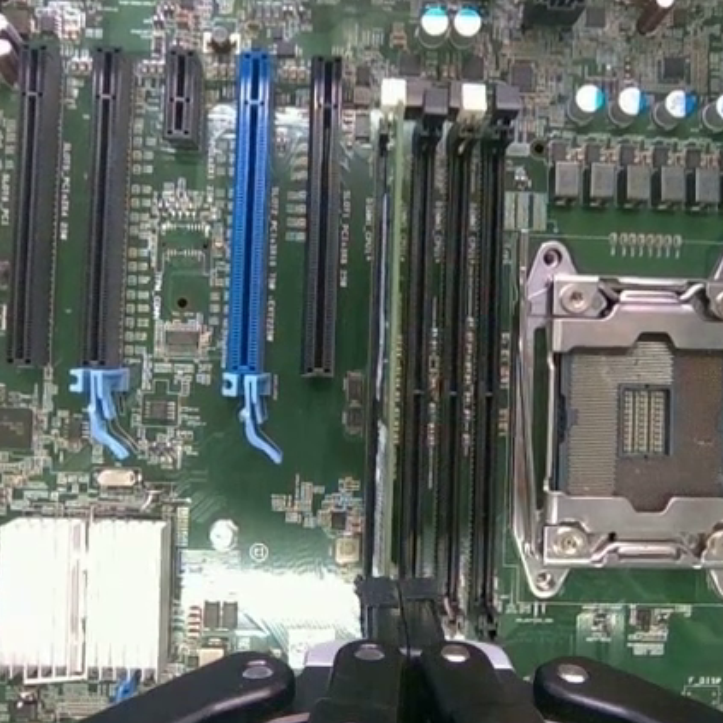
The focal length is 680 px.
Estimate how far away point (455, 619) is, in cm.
18.9
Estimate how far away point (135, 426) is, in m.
0.193
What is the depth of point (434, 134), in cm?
18.5
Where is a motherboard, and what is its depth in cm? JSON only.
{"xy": [276, 272], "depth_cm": 19.6}
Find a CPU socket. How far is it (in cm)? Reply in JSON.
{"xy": [648, 457], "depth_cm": 19.5}
